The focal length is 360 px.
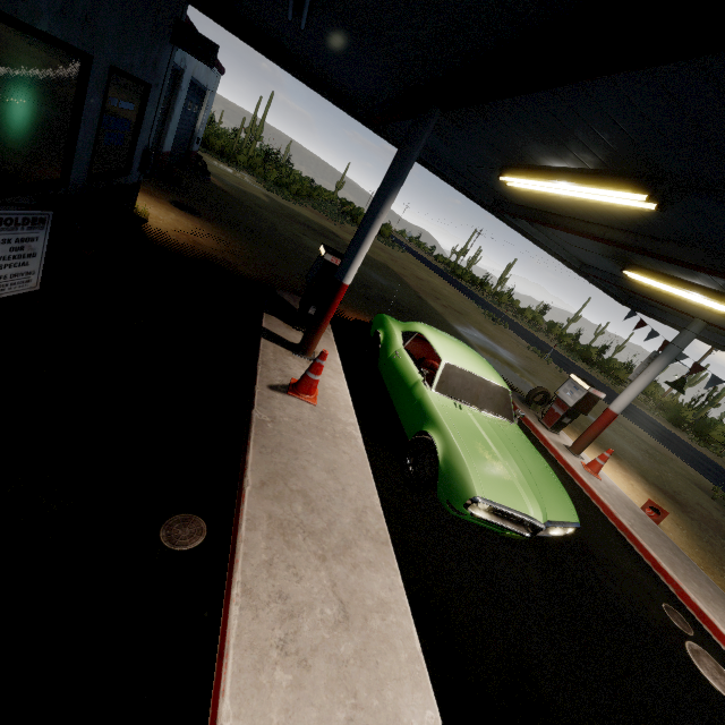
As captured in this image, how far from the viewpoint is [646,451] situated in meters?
13.8

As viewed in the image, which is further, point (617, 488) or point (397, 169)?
point (617, 488)

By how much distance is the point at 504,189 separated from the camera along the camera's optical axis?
300 inches

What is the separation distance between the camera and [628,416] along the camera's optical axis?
18.9 metres

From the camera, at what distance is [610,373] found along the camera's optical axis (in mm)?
32406

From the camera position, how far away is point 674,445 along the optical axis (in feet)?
59.6

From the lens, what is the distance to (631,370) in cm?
6269

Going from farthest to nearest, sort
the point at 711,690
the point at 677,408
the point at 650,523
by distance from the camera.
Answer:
the point at 677,408, the point at 650,523, the point at 711,690

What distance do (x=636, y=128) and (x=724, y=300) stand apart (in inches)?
179

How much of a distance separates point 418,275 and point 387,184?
25.8 m

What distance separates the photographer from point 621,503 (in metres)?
7.69

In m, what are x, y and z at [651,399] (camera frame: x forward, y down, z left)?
(28.39, 2.88, -22.67)

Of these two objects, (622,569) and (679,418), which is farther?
(679,418)

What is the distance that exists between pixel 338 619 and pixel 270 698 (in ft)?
2.21

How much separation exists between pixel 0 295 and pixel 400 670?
4962mm

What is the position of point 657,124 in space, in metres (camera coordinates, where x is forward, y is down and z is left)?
(2.83, -1.86, -2.31)

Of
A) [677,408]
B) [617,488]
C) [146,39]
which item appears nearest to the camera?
[146,39]

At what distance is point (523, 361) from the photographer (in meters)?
18.1

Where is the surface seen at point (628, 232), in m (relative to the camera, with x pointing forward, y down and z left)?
(5.60, -2.00, -4.10)

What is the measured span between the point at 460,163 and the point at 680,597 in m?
8.80

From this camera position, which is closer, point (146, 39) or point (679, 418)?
point (146, 39)

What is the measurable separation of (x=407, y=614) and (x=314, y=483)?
139 cm

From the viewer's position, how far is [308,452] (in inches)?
158
